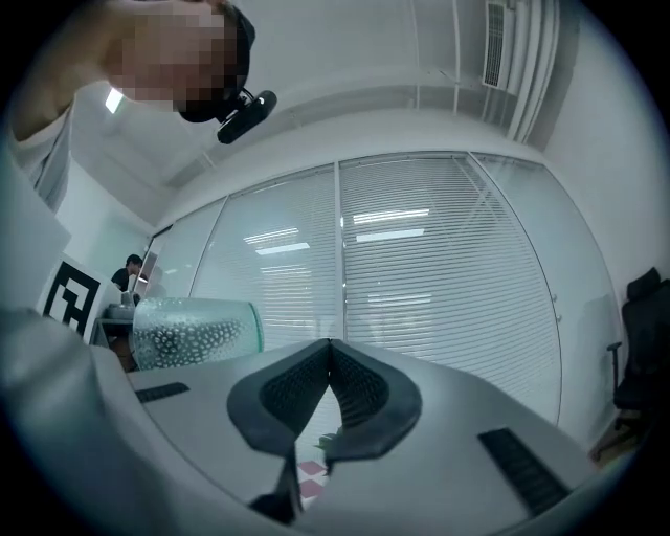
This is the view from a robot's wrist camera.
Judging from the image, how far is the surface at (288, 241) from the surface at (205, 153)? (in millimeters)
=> Best guess: 2535 millimeters.
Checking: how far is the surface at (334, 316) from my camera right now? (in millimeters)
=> Maybe 649 millimeters.
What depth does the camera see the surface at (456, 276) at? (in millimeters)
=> Somewhere near 583 millimeters.
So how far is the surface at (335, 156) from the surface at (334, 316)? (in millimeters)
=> Approximately 1219 millimeters.
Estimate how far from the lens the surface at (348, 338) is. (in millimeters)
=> The depth is 594 millimeters.
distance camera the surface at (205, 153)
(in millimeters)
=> 1744 millimeters from the camera.
